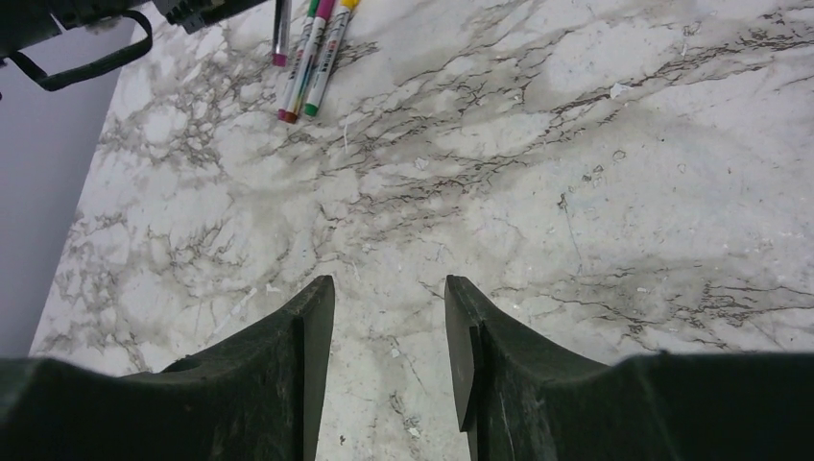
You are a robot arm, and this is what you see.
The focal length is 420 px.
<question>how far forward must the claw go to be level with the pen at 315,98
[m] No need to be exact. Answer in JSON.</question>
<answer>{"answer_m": 0.23}</answer>
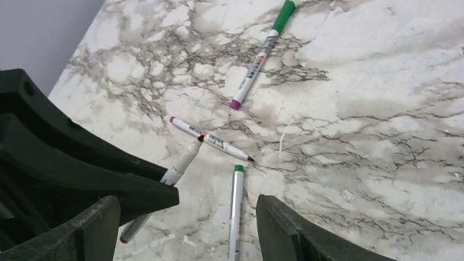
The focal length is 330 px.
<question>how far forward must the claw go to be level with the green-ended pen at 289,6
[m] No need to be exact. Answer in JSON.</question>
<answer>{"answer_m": 0.28}</answer>
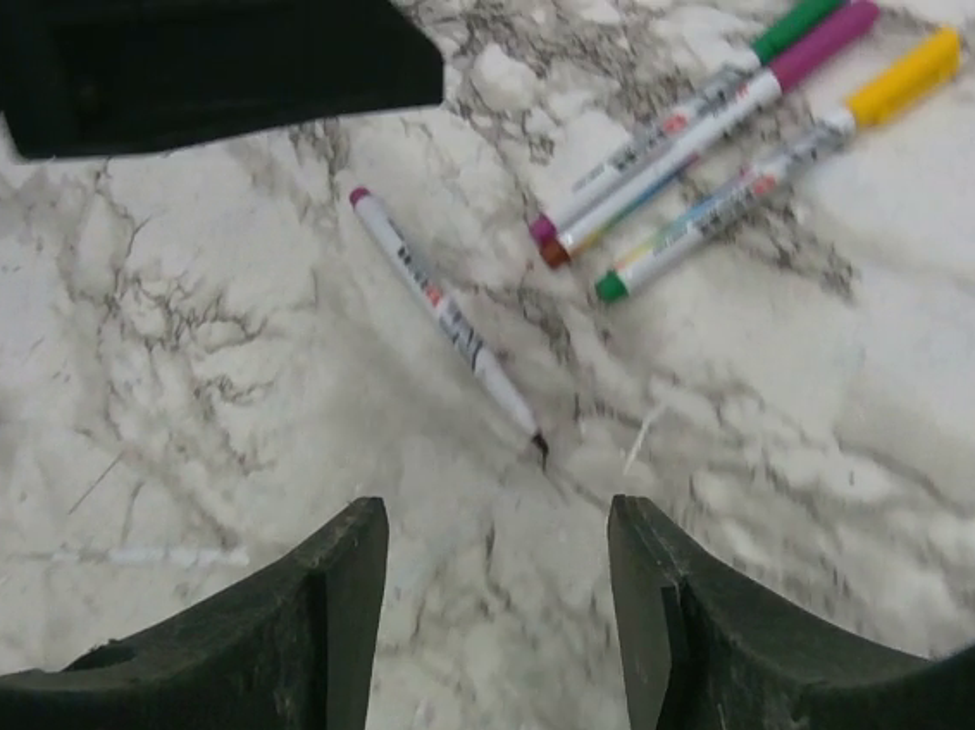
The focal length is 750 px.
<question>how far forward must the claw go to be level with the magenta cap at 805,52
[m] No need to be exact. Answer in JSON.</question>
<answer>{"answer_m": 0.17}</answer>
